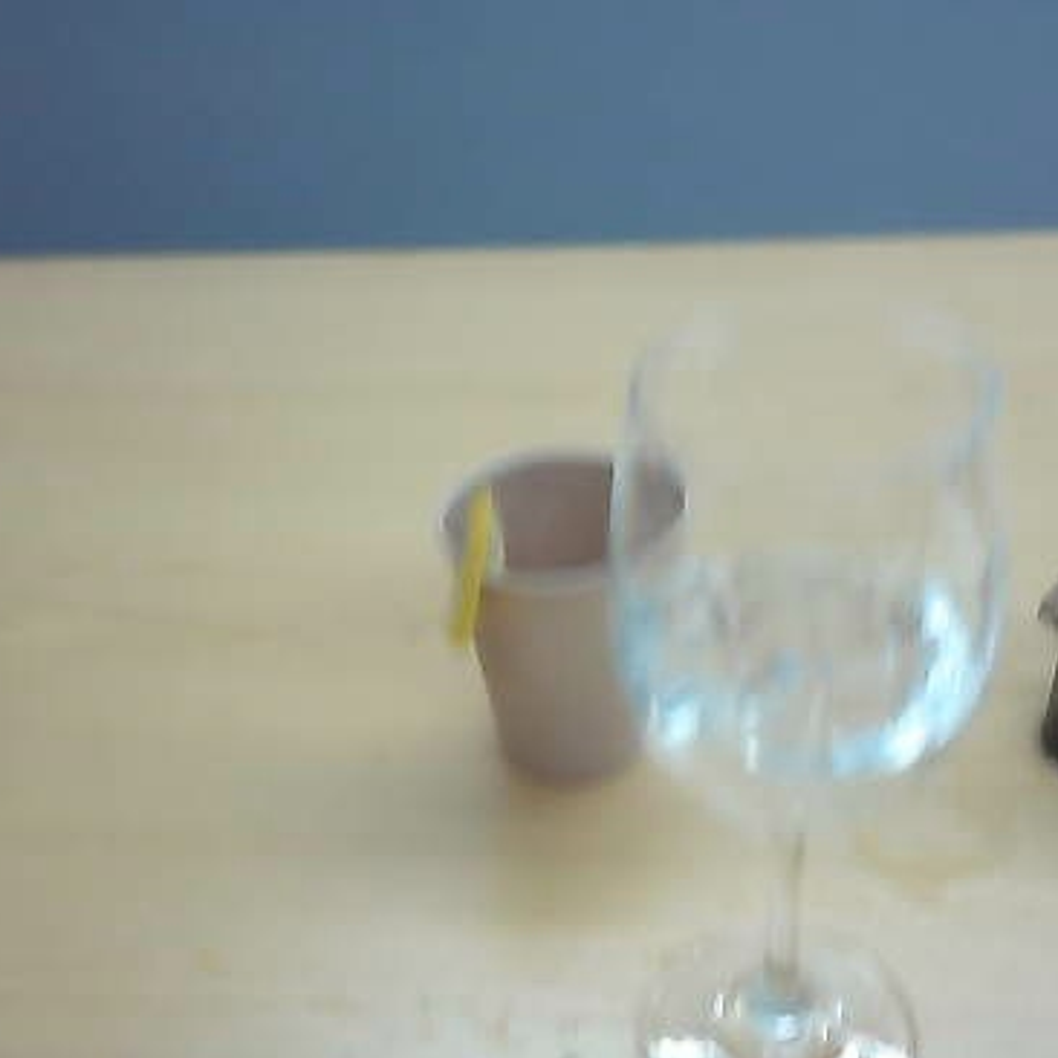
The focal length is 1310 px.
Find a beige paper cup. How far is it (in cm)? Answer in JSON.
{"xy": [565, 715], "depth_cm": 41.6}
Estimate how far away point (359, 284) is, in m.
0.775
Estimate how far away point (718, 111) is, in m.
0.746
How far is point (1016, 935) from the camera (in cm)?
38.1
